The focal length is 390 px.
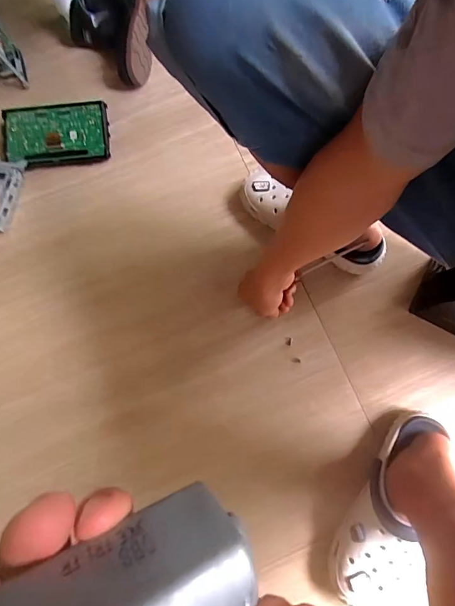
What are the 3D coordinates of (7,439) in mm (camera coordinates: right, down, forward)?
(-354, 221, 689)

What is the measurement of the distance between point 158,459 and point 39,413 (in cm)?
22.1

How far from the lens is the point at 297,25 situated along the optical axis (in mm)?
268

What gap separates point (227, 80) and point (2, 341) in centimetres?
62.8

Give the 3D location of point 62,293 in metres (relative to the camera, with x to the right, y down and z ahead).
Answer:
(-0.294, -0.020, 0.737)

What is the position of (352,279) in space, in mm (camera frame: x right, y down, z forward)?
(222, -43, 667)

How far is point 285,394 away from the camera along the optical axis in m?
0.652

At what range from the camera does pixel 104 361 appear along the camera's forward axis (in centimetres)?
69.7

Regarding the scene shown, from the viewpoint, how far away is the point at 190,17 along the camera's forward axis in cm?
28.1

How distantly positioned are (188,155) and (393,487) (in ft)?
2.193

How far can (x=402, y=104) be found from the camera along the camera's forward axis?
23.1 cm

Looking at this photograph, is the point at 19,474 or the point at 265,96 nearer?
the point at 265,96

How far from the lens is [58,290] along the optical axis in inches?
29.10

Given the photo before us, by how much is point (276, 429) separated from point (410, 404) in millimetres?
221

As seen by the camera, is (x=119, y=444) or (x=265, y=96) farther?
(x=119, y=444)

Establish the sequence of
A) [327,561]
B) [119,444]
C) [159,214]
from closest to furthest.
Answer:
[327,561]
[119,444]
[159,214]

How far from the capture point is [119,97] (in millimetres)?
790

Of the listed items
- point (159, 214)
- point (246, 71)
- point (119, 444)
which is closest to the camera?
point (246, 71)

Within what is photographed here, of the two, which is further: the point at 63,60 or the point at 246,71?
the point at 63,60

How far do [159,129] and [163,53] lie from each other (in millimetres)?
508

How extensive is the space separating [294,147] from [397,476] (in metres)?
0.439

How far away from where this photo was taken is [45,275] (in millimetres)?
745

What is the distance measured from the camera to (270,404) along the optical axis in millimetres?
651
